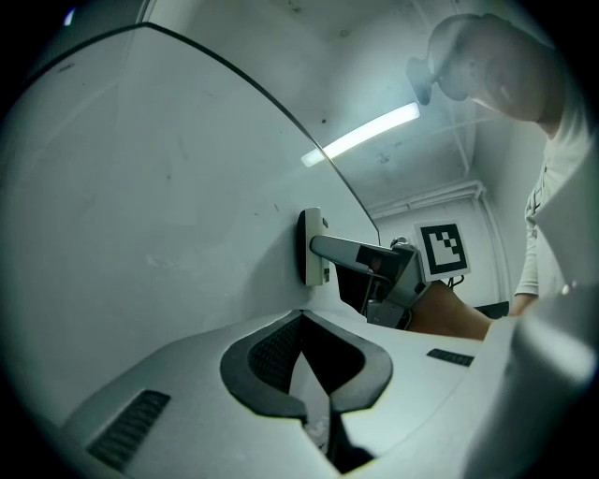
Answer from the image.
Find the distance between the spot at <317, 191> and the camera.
29.1 centimetres.

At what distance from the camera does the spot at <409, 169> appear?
163.1 centimetres.

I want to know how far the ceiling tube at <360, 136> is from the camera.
126.3 centimetres.

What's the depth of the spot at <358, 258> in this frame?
14.4 centimetres.

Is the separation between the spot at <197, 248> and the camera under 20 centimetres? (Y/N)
Y.

